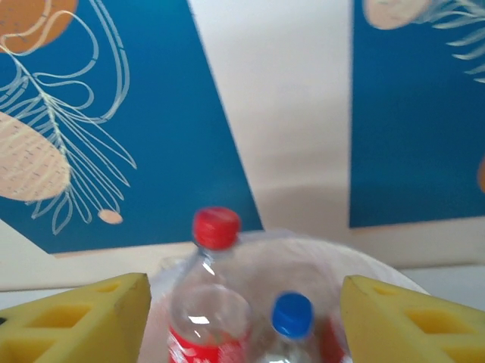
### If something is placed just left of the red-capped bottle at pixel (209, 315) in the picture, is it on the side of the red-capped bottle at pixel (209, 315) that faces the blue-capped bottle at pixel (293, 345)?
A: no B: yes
A

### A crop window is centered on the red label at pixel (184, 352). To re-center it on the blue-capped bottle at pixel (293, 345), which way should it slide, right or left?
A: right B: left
A

